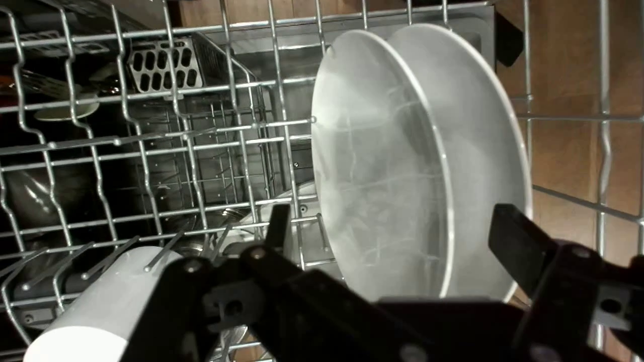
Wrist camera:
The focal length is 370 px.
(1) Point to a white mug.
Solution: [111, 296]
